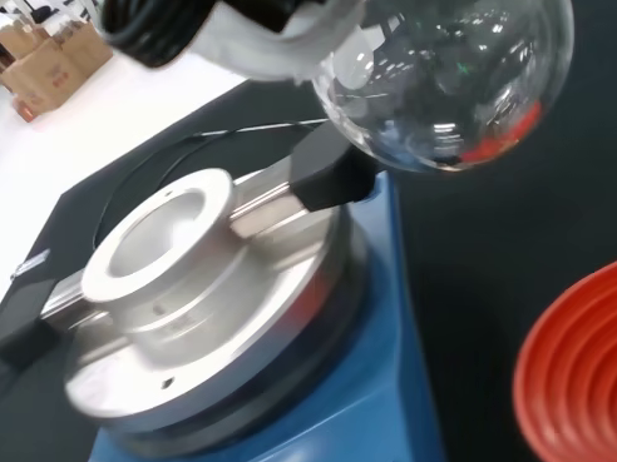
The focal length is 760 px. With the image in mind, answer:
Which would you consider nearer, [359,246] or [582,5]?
[359,246]

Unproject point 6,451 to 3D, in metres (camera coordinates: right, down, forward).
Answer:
(-0.201, 0.147, 0.513)

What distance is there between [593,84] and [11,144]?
510.3 centimetres

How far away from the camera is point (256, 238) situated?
0.306 meters

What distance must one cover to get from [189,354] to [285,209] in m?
0.066

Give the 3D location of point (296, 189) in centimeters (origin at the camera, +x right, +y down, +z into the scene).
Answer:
(-0.4, -1.5, 28.5)

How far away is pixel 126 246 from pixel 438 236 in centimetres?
17.0

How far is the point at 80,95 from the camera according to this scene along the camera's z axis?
16.435 ft

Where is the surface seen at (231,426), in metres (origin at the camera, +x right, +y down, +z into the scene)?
(-0.028, 0.072, 0.282)

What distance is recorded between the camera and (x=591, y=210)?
0.363 meters

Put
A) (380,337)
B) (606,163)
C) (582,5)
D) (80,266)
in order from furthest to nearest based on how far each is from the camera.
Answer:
(80,266) → (582,5) → (606,163) → (380,337)

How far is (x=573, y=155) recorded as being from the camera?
0.402 meters

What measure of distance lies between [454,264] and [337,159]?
0.448 ft

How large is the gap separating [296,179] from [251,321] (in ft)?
0.181

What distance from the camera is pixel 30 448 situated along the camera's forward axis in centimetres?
49.8

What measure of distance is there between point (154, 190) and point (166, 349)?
44.5cm

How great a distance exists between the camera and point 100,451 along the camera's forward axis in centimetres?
33.9

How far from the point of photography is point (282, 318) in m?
0.273

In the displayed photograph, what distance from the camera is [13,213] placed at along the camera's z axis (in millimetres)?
3912

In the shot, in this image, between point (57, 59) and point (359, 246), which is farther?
point (57, 59)

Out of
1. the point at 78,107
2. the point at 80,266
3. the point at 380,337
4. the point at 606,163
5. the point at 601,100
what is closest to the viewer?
the point at 380,337

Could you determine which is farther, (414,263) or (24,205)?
(24,205)

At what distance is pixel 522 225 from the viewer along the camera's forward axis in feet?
1.253
